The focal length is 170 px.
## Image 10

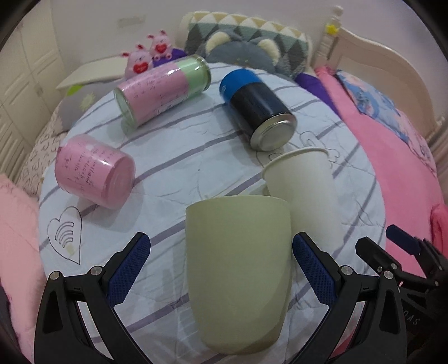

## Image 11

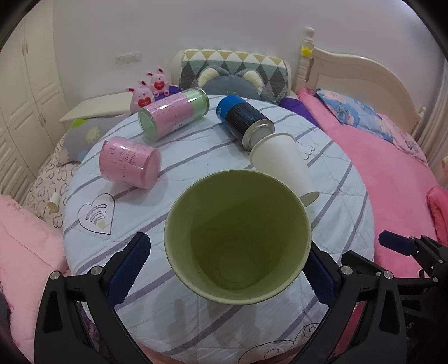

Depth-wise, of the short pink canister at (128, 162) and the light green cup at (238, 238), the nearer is the light green cup.
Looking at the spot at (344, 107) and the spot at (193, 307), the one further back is the spot at (344, 107).
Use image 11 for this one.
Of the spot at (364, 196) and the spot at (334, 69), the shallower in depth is the spot at (364, 196).
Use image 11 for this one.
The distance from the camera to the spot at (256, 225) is 0.135 m.
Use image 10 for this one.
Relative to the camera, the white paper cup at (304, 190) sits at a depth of 0.121 m.
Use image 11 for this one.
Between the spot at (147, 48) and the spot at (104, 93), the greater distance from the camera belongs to the spot at (104, 93).
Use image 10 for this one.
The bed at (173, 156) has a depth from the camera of 0.191 m.
